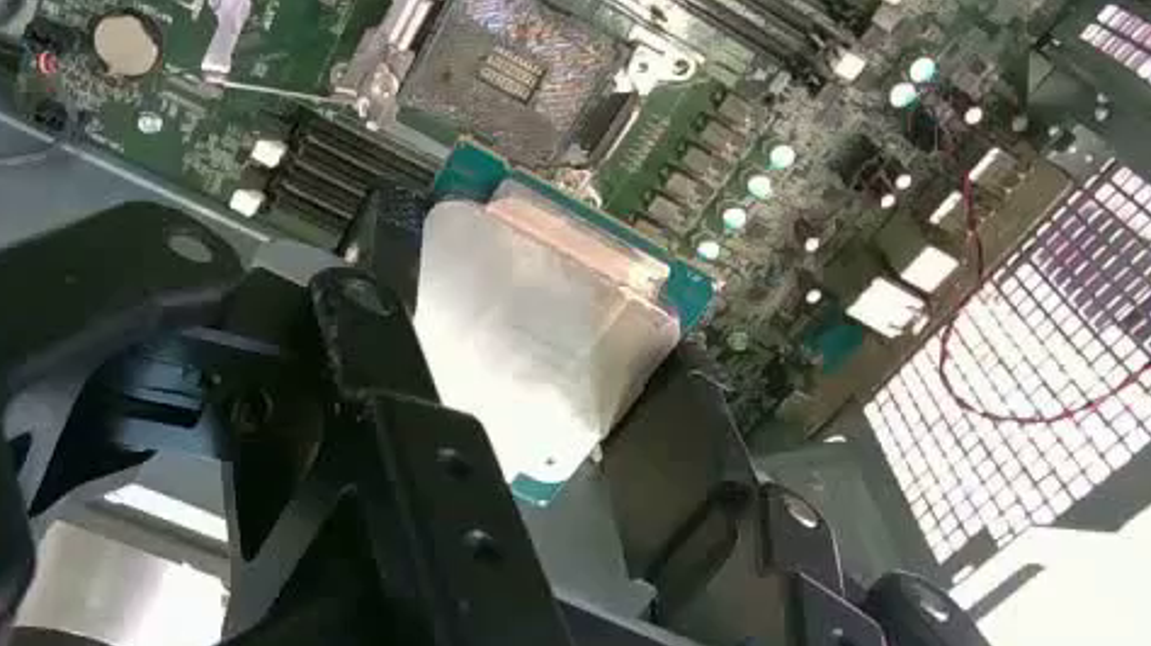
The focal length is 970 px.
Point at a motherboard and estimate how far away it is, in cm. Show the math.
Pixel: (751, 13)
Opposite edges: (23, 105), (1028, 105)
Size in the image = 1028 - 23 = 1005 px
True size ~ 33.3 cm
Depth = focal length * true size / size in the image = 970 * 33.3 / 1005 = 32.1 cm
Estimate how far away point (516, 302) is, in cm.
14.3
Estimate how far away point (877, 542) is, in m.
0.300
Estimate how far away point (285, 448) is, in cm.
10.7
